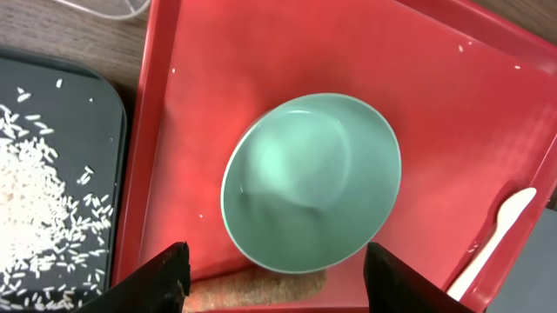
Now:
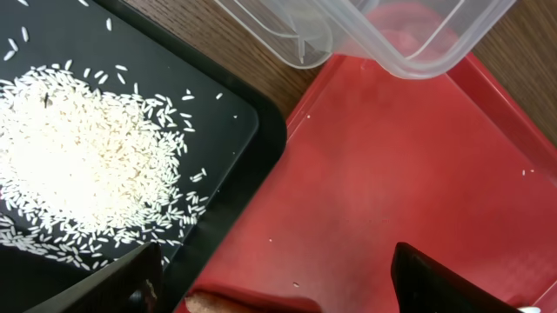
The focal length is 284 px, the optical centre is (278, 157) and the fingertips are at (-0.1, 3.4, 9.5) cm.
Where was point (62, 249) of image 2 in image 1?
out of view
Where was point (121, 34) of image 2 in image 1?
out of view
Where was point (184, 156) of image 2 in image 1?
[56, 161]
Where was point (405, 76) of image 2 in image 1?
out of view
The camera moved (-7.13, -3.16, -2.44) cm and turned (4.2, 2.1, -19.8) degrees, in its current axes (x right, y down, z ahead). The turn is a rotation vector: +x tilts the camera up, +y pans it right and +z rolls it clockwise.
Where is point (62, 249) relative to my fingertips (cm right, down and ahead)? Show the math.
Same point in image 1: out of view, so can't triangulate
Estimated depth ≈ 19.3 cm
Right of the camera ≈ -15.0 cm
Down from the camera ≈ 6.3 cm
Offset = (right, down, depth) - fingertips = (-15.0, 6.3, 19.3) - (-0.1, 3.4, 9.5) = (-14.9, 2.9, 9.8) cm
Would closing now pinch that exact spot? no
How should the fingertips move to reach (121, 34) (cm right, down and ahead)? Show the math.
Same point in image 1: out of view, so can't triangulate
Estimated depth ≈ 15.9 cm
Right of the camera ≈ -9.0 cm
Down from the camera ≈ -7.0 cm
Offset = (right, down, depth) - fingertips = (-9.0, -7.0, 15.9) - (-0.1, 3.4, 9.5) = (-8.9, -10.4, 6.4) cm
Would closing now pinch that exact spot? no
